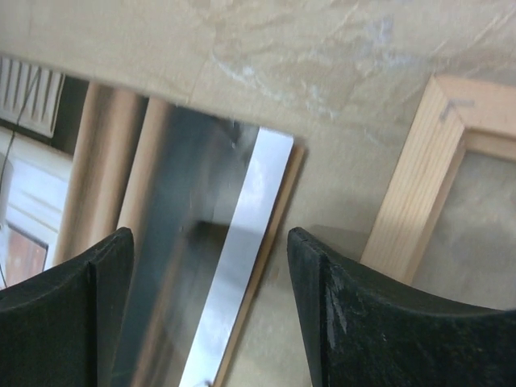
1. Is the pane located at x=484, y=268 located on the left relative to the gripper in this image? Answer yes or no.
no
